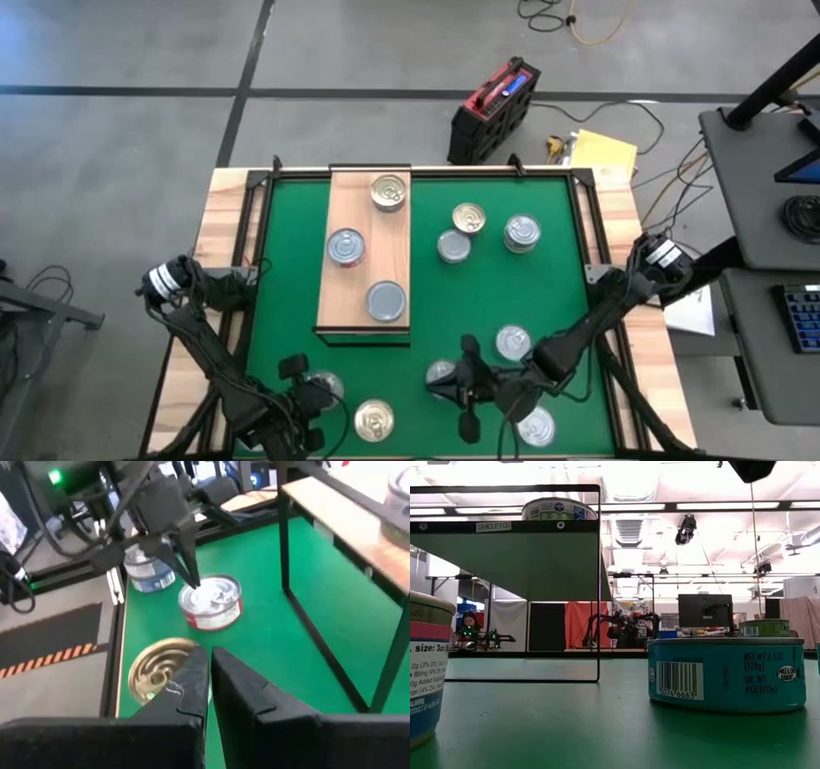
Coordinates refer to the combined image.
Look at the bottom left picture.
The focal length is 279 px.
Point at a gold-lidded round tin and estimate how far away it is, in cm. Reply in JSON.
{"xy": [159, 666], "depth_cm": 29.4}
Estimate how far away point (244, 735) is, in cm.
6.6
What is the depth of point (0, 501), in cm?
289.9
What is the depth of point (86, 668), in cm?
151.8
